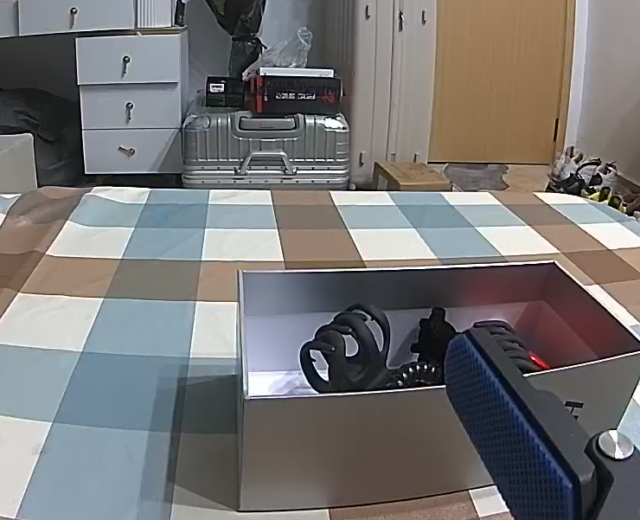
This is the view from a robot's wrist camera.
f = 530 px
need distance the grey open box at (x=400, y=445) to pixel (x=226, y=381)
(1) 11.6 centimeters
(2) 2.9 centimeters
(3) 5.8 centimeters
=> (1) 11.6 centimeters
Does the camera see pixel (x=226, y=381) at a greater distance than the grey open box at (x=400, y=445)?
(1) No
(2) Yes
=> (2) Yes
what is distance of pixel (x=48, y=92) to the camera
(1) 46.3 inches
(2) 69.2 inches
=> (2) 69.2 inches
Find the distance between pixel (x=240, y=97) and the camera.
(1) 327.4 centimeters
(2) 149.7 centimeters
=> (2) 149.7 centimeters
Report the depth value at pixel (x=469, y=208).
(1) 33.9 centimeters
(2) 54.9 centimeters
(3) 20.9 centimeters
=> (2) 54.9 centimeters
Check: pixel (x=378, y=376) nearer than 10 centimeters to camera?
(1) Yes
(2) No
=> (2) No
